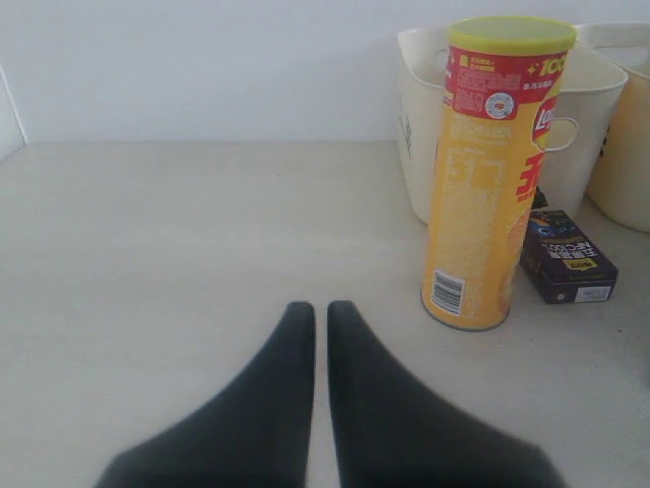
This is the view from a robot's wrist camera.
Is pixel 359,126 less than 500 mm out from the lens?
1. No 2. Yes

1

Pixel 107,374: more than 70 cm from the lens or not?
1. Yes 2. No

2

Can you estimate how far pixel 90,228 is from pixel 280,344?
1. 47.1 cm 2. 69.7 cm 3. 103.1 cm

1

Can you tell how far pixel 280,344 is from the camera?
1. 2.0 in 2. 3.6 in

2

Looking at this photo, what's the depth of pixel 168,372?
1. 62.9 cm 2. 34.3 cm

2

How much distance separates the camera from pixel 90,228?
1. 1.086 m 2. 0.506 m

2

